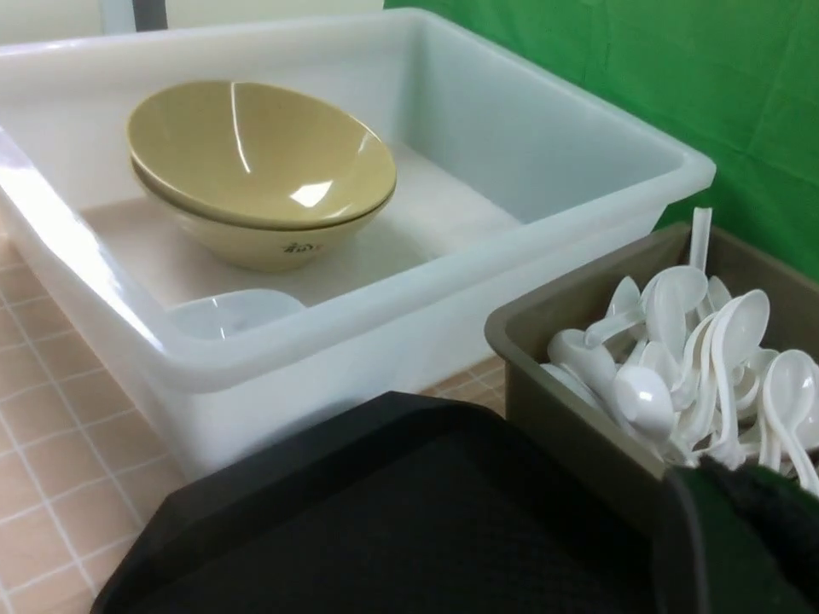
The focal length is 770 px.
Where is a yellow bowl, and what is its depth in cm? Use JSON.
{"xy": [253, 154], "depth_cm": 73.1}
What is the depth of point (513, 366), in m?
0.508
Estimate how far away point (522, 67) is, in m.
0.782
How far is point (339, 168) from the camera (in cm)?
71.4
